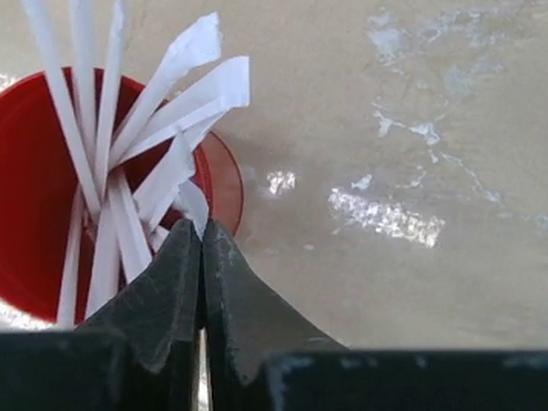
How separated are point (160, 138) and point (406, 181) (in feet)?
0.636

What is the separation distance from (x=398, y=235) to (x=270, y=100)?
114mm

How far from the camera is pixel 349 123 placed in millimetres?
378

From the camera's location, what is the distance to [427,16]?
0.376 metres

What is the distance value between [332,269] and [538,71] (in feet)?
0.562

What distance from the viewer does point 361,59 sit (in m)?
0.378

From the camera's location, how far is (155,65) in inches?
15.10

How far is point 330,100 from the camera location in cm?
37.9

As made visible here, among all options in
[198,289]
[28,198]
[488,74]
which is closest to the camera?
[198,289]

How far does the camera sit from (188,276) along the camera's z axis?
0.104 meters

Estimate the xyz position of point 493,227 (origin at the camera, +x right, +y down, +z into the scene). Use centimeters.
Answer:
(12.9, 1.3, 37.6)

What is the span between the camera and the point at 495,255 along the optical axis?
1.233 ft

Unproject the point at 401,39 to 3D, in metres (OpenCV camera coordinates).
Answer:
(0.078, -0.103, 0.376)

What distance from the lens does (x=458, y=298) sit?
0.377 meters

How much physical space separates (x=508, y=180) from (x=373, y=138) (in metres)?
0.082

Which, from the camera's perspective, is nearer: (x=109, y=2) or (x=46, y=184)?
(x=46, y=184)

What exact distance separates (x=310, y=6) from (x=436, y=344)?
36.9 centimetres

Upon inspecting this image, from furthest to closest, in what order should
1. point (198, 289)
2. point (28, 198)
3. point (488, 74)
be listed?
point (488, 74) > point (28, 198) > point (198, 289)

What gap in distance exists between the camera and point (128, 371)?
1.56 inches

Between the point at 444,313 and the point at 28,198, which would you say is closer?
the point at 28,198

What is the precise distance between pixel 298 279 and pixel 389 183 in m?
0.081

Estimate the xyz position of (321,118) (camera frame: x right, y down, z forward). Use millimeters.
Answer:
(29, -54, 379)
